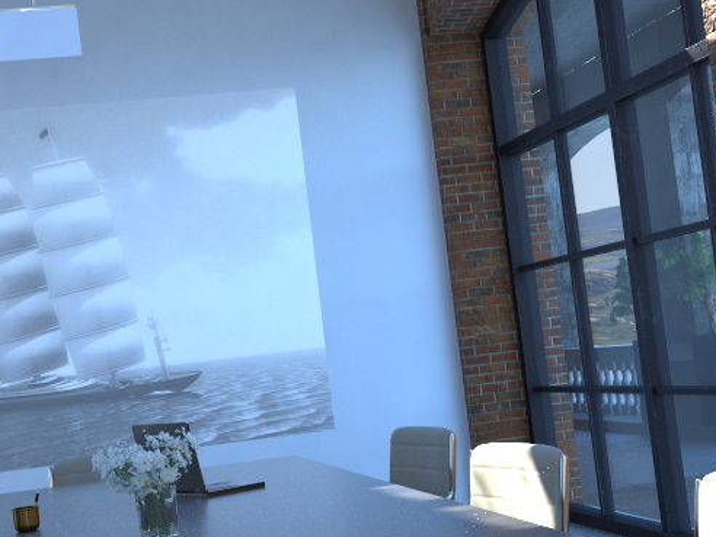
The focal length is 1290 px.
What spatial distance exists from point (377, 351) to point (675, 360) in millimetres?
2410

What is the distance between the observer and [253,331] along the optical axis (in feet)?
28.5

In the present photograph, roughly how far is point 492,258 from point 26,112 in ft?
10.9

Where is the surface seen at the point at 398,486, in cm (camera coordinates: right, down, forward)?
(13, 73, 429)

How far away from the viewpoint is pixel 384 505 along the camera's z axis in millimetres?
3820

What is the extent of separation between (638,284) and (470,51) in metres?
2.57

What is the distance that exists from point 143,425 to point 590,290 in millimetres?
3927

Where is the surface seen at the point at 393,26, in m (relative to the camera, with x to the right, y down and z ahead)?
(0.24, -1.69, 9.10)

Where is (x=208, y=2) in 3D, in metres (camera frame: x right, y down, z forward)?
(-1.02, -1.82, 8.80)

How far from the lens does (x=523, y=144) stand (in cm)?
864

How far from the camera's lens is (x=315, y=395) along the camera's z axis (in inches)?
344

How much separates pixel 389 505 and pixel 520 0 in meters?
5.46

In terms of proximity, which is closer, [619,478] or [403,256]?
[619,478]

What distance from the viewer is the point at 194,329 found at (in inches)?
338

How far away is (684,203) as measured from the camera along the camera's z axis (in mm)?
6792

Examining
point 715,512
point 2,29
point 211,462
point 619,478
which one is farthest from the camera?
point 211,462

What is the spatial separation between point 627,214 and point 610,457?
1604 mm

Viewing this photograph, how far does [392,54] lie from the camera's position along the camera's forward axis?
9086 millimetres

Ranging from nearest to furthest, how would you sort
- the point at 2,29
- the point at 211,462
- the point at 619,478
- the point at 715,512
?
1. the point at 715,512
2. the point at 2,29
3. the point at 619,478
4. the point at 211,462

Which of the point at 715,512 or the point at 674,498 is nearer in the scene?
the point at 715,512

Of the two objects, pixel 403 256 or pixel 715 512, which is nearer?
pixel 715 512

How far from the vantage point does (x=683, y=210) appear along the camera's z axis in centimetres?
681

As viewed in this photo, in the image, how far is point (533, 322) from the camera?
8.94 metres
